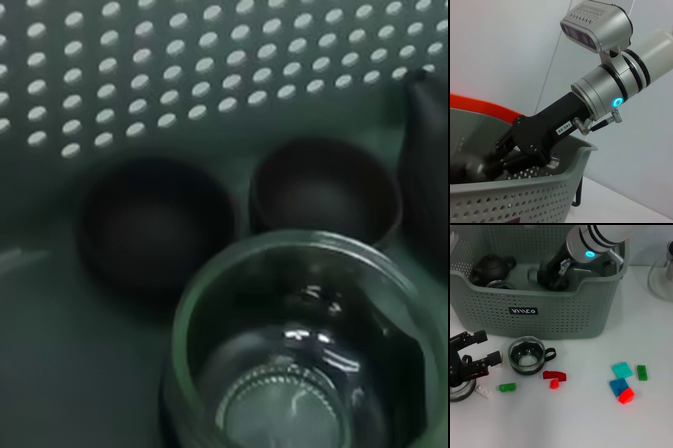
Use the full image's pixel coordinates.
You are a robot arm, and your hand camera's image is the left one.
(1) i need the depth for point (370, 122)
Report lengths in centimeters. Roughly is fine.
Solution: Relative to the camera, point (370, 122) sits at a depth of 39 cm.
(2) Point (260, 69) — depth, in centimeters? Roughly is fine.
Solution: Seen from the camera, point (260, 69) lies at a depth of 35 cm.
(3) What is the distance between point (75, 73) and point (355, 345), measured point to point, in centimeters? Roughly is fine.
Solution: The straight-line distance between point (75, 73) and point (355, 345) is 11 cm.
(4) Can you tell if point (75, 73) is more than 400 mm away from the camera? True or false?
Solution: false
